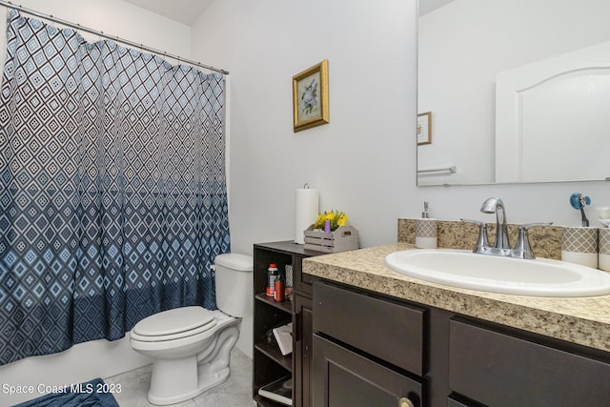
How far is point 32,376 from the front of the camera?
1727mm

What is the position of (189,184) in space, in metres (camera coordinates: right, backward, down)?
(-0.82, -2.19, -0.13)

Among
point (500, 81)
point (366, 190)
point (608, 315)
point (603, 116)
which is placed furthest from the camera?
point (366, 190)

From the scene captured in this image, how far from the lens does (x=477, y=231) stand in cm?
105

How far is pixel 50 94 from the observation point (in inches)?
67.9

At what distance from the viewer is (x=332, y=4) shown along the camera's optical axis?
1565 mm

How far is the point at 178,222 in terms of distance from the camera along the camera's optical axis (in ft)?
7.03

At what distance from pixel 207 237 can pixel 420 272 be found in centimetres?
183

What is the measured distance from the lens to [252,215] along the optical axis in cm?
216

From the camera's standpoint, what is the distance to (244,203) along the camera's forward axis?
2.24 m

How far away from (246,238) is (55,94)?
1.39 m

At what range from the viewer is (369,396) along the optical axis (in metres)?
0.75

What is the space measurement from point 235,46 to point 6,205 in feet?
5.64

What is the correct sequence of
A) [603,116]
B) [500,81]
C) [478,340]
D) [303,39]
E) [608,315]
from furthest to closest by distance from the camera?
[303,39], [500,81], [603,116], [478,340], [608,315]

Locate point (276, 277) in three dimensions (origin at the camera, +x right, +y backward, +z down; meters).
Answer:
(-0.15, -1.62, 0.39)

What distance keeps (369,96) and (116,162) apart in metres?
1.58

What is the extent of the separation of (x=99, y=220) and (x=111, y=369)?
960 millimetres

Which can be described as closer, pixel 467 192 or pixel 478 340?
pixel 478 340

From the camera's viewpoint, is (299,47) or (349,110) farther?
(299,47)

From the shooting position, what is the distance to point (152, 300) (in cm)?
204

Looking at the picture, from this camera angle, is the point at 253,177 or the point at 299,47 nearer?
the point at 299,47

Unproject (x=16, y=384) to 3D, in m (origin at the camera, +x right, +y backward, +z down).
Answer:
(-1.57, -1.69, 0.99)

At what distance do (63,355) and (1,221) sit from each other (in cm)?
83
